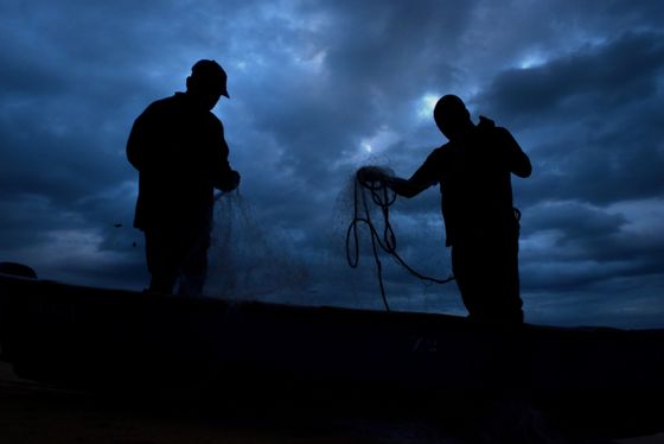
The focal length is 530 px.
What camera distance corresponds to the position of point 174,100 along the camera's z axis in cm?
471

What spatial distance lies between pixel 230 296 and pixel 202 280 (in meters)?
0.33

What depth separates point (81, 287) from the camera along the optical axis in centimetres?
425

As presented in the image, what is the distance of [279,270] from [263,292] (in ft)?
1.22

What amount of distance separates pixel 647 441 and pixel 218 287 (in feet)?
21.6

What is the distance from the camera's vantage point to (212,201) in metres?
4.98

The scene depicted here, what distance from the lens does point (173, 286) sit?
15.4 feet

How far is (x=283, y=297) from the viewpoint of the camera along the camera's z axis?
18.4ft

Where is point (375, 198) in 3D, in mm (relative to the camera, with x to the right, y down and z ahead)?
(500, -266, 6085)

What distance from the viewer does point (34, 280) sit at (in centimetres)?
430

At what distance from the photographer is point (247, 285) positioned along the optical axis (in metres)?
5.27

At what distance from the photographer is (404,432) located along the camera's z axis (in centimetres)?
430

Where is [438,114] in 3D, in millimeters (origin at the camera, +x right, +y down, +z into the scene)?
(1048, -1058, 5206)

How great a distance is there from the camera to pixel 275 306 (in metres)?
4.17

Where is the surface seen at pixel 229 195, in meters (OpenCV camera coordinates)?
(-1.07, -0.28, 5.52)
